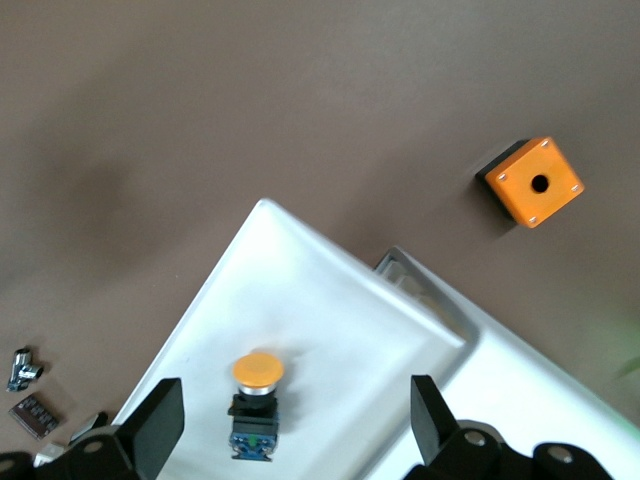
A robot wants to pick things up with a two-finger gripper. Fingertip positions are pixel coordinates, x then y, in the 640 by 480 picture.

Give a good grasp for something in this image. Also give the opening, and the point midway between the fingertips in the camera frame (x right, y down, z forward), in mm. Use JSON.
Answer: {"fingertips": [[221, 396], [294, 401]], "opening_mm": 60, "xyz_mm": [-52, 128, 313]}

